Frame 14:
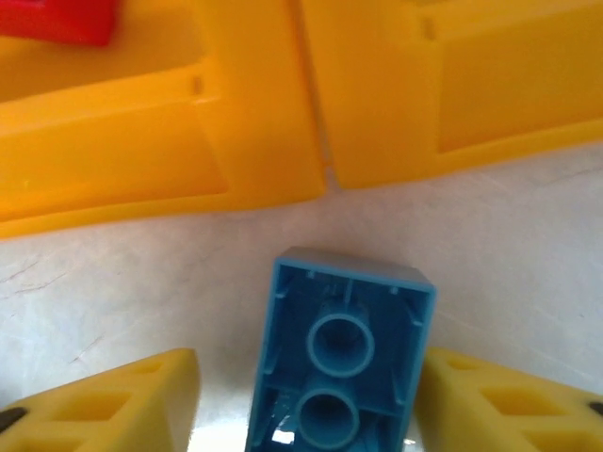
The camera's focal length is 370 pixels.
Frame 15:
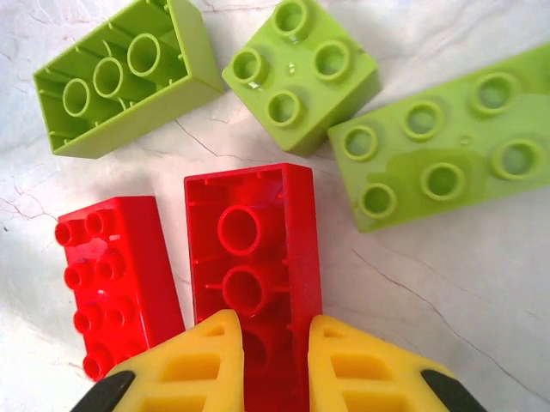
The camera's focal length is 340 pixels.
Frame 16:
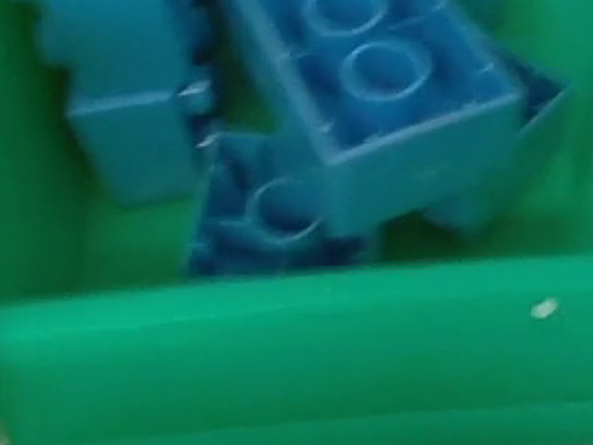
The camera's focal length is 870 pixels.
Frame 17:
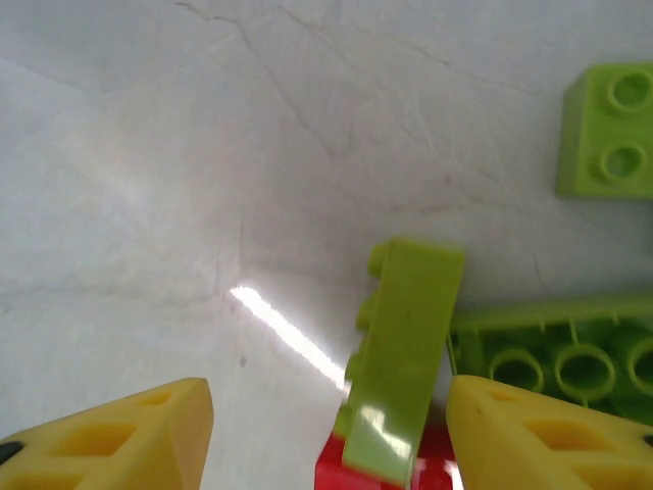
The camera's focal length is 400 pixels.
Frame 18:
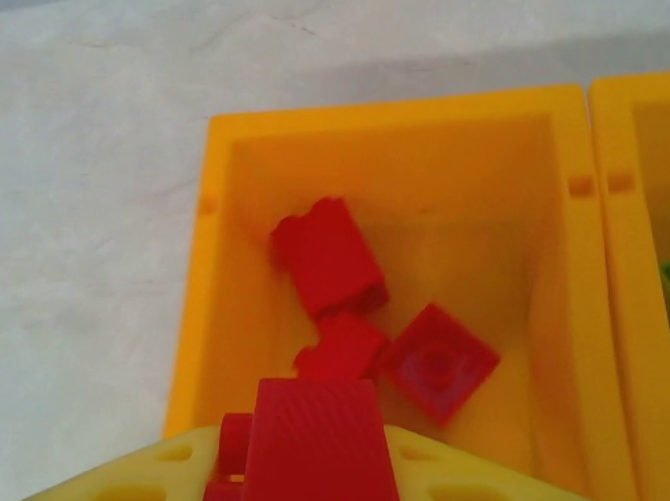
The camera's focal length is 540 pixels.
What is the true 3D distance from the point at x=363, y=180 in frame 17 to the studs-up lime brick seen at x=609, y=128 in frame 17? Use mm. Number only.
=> 67
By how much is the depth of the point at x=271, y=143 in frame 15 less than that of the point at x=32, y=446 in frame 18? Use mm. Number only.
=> 127
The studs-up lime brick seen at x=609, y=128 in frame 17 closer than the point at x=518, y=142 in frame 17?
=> Yep.
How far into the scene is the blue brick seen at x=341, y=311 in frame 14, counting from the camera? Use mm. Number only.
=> 74
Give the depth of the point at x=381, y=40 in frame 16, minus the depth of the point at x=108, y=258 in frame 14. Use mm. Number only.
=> 34
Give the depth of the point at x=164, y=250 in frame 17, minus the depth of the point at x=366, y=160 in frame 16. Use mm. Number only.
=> 32
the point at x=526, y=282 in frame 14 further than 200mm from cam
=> Nope.
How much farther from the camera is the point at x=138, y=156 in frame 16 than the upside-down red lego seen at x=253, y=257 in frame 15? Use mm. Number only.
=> 77
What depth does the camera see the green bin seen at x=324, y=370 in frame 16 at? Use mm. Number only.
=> 122
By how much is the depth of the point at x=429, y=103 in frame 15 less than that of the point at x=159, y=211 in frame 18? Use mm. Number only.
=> 188
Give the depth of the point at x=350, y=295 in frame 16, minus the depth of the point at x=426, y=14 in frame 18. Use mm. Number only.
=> -162
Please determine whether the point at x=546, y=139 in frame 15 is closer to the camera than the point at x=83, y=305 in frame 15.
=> Yep.
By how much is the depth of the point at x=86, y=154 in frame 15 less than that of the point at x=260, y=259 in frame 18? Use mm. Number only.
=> 80
